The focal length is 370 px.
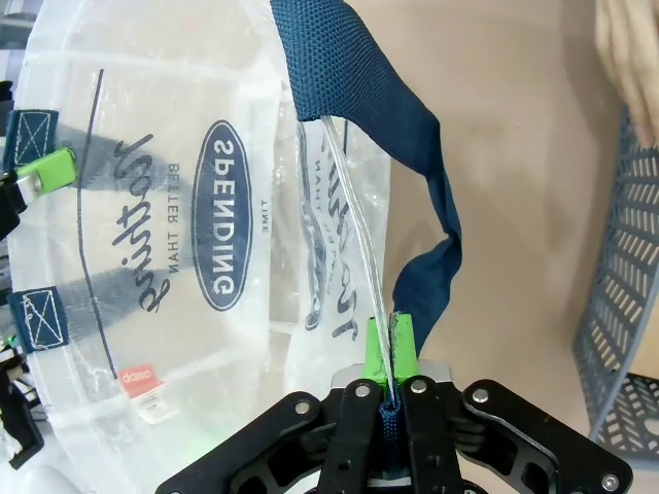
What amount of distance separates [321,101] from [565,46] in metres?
0.286

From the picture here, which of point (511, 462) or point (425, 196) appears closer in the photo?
point (511, 462)

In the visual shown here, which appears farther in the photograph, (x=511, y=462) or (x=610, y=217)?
(x=610, y=217)

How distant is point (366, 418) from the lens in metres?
0.089

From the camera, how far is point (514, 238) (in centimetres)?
28.7

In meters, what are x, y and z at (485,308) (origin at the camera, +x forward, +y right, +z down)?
(0.301, 0.129, 0.046)

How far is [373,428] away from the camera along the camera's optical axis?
0.284 feet

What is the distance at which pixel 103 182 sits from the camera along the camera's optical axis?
224mm

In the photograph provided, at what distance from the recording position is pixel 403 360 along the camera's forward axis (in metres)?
0.115

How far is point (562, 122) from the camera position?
0.857 ft

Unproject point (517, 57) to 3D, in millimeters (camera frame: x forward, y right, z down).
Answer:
(265, 158, -170)

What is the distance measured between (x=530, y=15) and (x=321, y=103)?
0.286 metres

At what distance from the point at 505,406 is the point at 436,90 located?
0.276 meters

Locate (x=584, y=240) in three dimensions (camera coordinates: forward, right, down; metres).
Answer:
(0.268, 0.211, -0.012)

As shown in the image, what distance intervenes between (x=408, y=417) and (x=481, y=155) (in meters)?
0.257

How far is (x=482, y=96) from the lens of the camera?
280 millimetres

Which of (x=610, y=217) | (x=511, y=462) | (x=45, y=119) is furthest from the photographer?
(x=610, y=217)

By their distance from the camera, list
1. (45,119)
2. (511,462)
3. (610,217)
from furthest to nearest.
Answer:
1. (610,217)
2. (45,119)
3. (511,462)

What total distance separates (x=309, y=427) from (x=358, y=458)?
0.020 m

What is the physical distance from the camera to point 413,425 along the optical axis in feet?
0.274

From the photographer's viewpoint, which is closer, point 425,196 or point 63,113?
point 63,113

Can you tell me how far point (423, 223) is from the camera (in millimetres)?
309

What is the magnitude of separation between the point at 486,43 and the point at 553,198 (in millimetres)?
145
